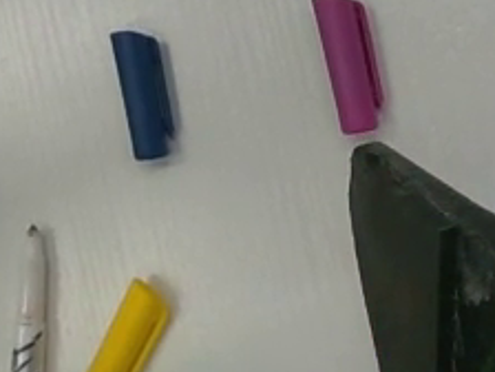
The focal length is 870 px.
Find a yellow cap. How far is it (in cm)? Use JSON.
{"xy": [124, 344], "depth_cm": 26.3}
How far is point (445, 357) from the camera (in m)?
0.101
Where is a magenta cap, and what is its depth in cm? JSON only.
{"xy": [345, 63], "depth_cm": 25.2}
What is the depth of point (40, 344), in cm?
27.8
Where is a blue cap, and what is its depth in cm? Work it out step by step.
Location: (144, 94)
Edges: (135, 29), (162, 161)
Size in pixels = sqrt((162 - 135)**2 + (161 - 29)**2) = 135 px
True size ~ 4.3 cm
Depth = focal length * true size / size in pixels = 870 * 4.3 / 135 = 27.7 cm
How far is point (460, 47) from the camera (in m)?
0.250
